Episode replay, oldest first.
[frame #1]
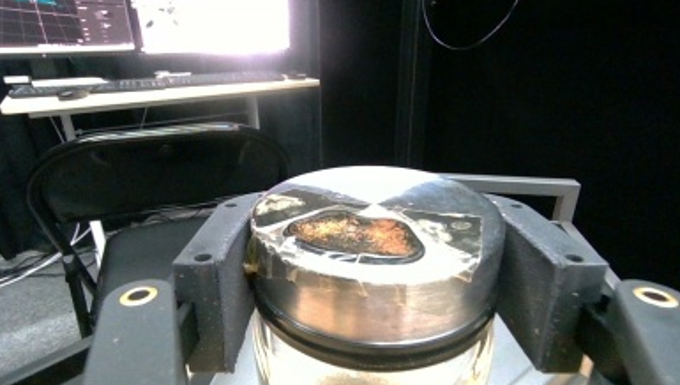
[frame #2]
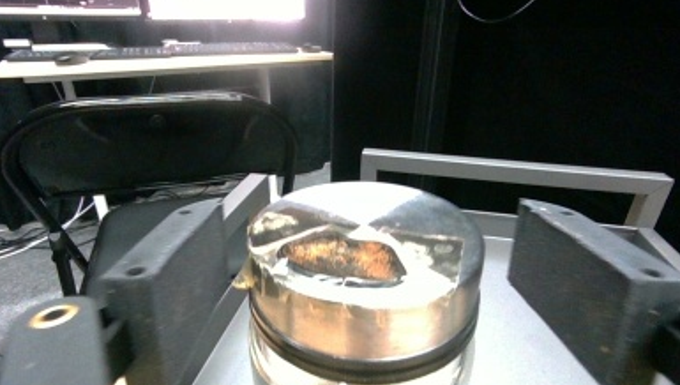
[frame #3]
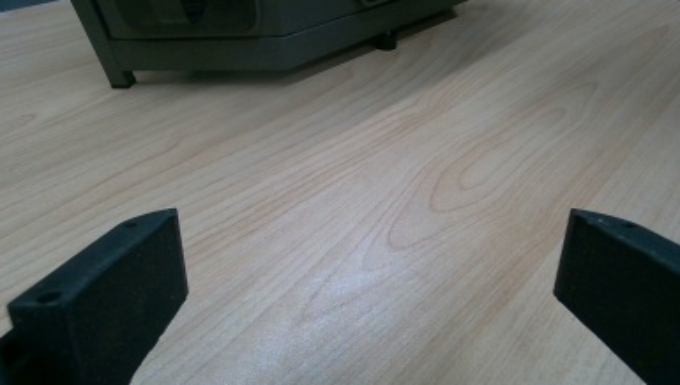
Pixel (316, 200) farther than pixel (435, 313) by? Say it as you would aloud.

five centimetres

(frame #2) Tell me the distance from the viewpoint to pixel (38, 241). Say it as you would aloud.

one hundred seventy-six centimetres

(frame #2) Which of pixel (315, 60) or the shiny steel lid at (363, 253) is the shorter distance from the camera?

the shiny steel lid at (363, 253)

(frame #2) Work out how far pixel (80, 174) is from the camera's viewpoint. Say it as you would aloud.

sixty-four centimetres

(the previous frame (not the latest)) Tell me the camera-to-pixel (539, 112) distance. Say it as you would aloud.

ninety-nine centimetres

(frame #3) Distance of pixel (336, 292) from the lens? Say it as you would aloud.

fifteen centimetres

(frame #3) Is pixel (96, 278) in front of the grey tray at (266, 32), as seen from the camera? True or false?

true

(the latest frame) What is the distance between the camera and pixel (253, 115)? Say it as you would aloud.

twenty-seven centimetres

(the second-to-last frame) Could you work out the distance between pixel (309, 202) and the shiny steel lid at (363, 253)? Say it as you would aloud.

two centimetres

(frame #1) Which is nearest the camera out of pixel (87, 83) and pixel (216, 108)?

pixel (87, 83)

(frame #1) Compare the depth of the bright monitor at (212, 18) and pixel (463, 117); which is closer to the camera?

pixel (463, 117)

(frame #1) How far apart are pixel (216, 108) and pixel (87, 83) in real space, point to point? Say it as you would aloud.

sixty-one centimetres

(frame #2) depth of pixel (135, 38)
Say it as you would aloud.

one hundred seventy-three centimetres

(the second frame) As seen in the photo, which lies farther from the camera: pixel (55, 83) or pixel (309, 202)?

pixel (55, 83)

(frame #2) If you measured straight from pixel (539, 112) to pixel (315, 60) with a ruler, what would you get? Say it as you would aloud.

eighty-eight centimetres

